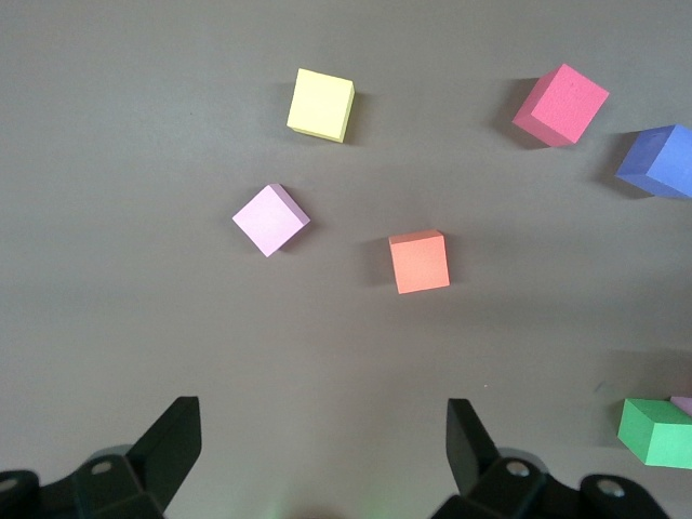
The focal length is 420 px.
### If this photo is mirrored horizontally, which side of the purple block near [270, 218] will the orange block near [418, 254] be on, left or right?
Left.

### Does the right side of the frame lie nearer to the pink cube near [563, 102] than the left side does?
Yes.

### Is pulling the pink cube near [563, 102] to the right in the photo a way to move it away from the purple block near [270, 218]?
Yes.

